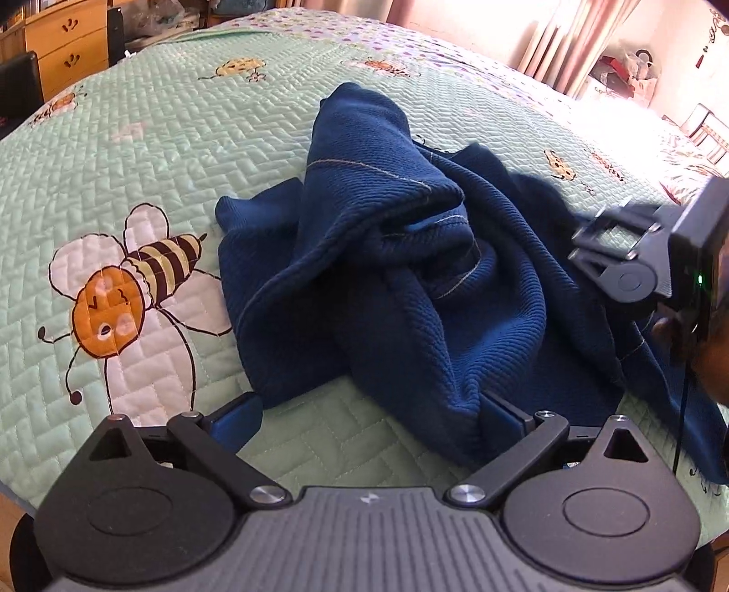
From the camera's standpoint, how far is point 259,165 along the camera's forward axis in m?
0.287

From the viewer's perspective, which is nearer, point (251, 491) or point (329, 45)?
point (251, 491)

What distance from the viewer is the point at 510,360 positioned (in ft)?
0.560

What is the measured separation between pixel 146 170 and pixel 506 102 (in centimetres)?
78.7

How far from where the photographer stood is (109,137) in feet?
0.896

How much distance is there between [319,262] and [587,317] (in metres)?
0.202

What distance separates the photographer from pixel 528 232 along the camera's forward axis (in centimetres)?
23.9

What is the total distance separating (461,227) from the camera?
180mm

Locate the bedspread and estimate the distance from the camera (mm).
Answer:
[151,150], 271 mm

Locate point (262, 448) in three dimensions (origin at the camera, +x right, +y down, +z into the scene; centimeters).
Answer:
(-5.4, 6.8, 15.8)

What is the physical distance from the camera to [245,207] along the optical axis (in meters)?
0.231

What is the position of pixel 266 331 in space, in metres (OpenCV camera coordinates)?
(-0.054, 0.009, 0.175)

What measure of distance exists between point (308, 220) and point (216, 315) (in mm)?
80

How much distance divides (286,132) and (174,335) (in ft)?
0.869

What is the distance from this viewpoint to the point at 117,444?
0.072 metres

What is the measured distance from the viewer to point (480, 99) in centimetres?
60.0

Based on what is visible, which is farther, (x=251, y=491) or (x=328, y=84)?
(x=328, y=84)

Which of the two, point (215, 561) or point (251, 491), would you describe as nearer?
point (215, 561)
